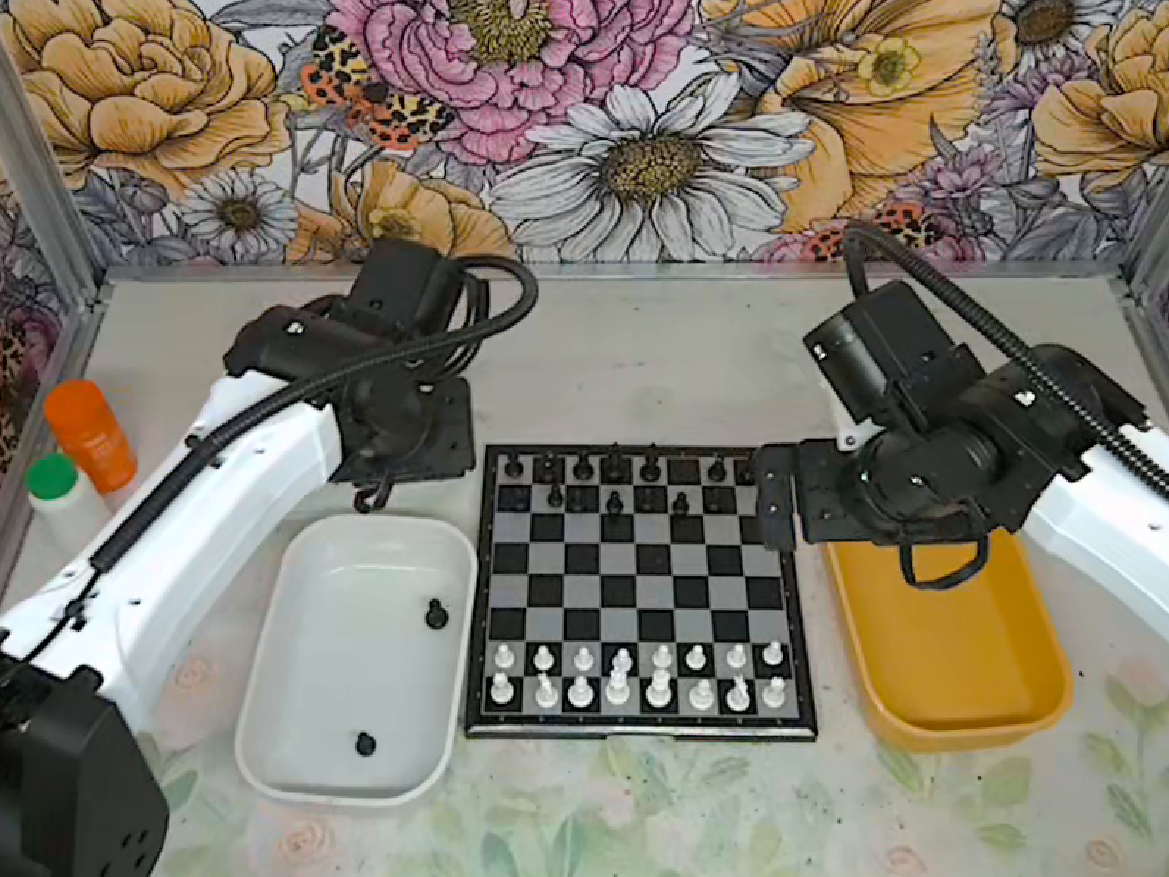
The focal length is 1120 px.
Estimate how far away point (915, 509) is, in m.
0.624
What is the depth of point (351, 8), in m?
1.045
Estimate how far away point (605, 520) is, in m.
1.022
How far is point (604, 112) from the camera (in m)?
1.131
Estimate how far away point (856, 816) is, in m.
0.862
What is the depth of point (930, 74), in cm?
110.5
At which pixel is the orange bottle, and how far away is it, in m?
(85, 419), 0.994 m
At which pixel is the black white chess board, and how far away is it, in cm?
(614, 591), 98.1 cm
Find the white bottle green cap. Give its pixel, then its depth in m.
(63, 510), 0.950 m
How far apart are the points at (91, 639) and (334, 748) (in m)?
0.473
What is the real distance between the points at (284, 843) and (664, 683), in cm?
31.5
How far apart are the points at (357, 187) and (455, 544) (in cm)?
44.7
